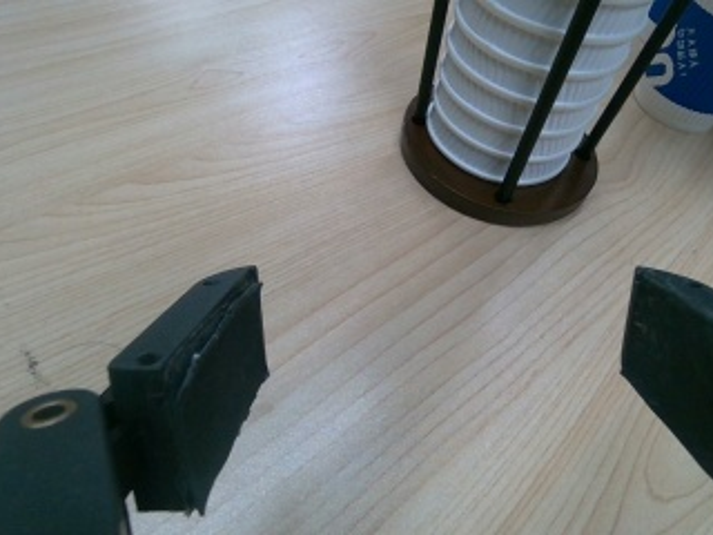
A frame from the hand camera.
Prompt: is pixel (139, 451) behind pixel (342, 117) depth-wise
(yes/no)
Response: no

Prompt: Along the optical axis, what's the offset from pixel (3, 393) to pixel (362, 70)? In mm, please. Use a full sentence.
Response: Relative to the camera, pixel (362, 70) is deeper than pixel (3, 393) by 129 mm.

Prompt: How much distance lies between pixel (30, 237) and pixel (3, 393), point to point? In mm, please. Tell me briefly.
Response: Straight-line distance, pixel (30, 237) to pixel (3, 393): 67 mm.

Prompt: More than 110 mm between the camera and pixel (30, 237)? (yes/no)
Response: yes

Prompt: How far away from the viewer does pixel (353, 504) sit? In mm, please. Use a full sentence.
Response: Pixel (353, 504) appears at a camera distance of 156 mm.

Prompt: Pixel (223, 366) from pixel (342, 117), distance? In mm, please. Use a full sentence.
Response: The straight-line distance between pixel (223, 366) and pixel (342, 117) is 212 mm.

